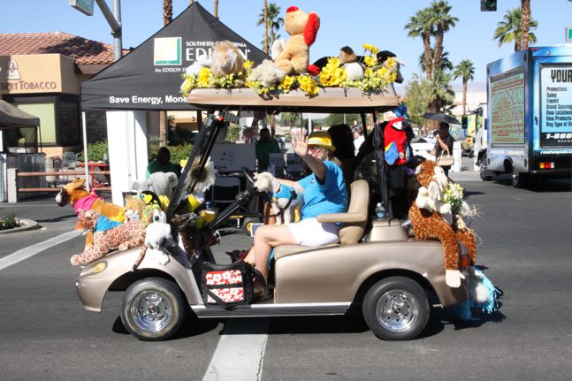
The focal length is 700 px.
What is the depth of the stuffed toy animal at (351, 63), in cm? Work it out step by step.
Edges: (343, 46), (357, 80)
Actual span ≈ 30.7 cm
Apparent span = √((357 - 343)² + (80 - 46)²) = 37 px
Depth = focal length · actual span / apparent span = 700 · 30.7 / 37 = 580.8 cm
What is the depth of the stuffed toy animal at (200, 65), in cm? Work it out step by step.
Edges: (185, 72), (211, 58)
Actual span ≈ 24.8 cm
Apparent span = √((211 - 185)² + (72 - 58)²) = 30 px
Depth = focal length · actual span / apparent span = 700 · 24.8 / 30 = 578.7 cm
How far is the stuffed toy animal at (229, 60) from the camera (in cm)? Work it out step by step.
Edges: (226, 40), (226, 75)
Actual span ≈ 28.6 cm
Apparent span = 75 - 40 = 35 px
Depth = focal length · actual span / apparent span = 700 · 28.6 / 35 = 572.0 cm
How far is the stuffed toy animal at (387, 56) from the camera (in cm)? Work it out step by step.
Edges: (378, 51), (403, 79)
Actual span ≈ 32.2 cm
Apparent span = √((403 - 378)² + (79 - 51)²) = 38 px
Depth = focal length · actual span / apparent span = 700 · 32.2 / 38 = 593.2 cm
